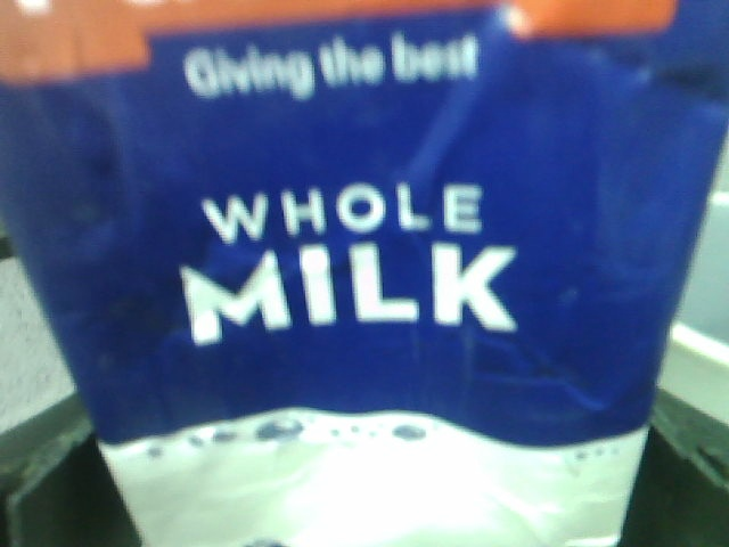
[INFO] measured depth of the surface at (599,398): 6.6 cm
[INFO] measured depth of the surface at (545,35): 4.7 cm
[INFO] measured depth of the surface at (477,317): 6.1 cm
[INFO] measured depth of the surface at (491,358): 6.4 cm
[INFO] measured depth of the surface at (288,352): 6.3 cm
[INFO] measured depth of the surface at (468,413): 6.8 cm
